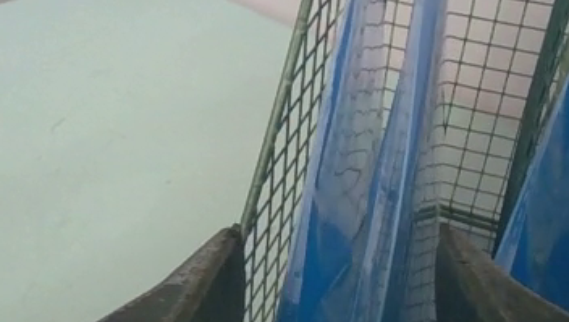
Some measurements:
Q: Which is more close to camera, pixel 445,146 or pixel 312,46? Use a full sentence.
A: Looking at pixel 445,146 and pixel 312,46, the camera sits closer to pixel 312,46.
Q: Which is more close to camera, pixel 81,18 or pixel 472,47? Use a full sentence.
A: Looking at pixel 81,18 and pixel 472,47, the camera sits closer to pixel 472,47.
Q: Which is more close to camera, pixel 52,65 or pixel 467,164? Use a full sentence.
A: Looking at pixel 52,65 and pixel 467,164, the camera sits closer to pixel 467,164.
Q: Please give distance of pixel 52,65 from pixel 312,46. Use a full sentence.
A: The segment joining pixel 52,65 and pixel 312,46 has a length of 365mm.
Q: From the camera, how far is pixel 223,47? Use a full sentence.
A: Pixel 223,47 sits 586mm from the camera.
